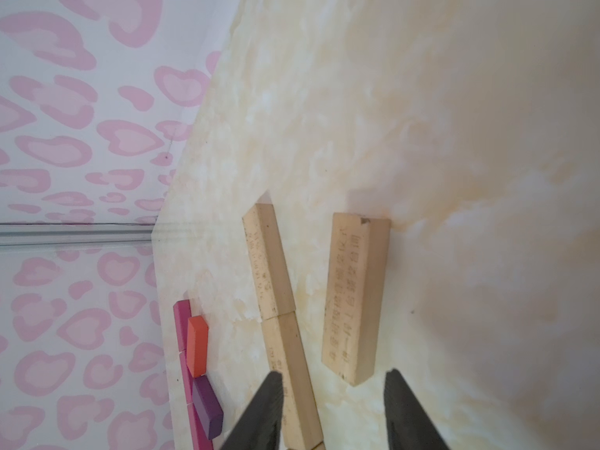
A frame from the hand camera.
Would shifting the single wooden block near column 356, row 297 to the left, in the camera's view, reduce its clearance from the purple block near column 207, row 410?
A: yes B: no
A
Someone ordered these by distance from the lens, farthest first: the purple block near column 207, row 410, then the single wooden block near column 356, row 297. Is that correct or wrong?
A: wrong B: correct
B
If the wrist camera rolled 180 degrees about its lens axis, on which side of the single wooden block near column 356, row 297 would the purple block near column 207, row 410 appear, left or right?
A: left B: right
B
